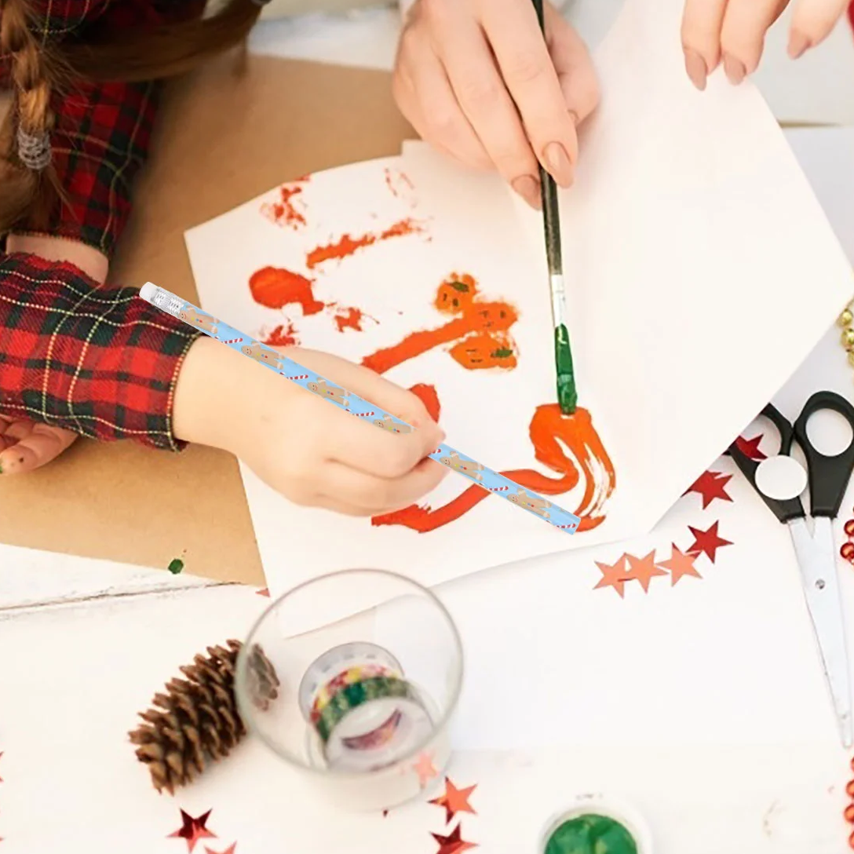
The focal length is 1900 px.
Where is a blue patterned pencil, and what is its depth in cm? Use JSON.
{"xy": [355, 406], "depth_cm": 63.5}
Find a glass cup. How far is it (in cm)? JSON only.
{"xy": [355, 685], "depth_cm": 61.0}
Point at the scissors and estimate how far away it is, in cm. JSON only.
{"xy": [813, 539], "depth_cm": 64.1}
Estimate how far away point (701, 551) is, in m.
0.646
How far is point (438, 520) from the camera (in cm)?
66.0
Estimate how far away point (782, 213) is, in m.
0.627
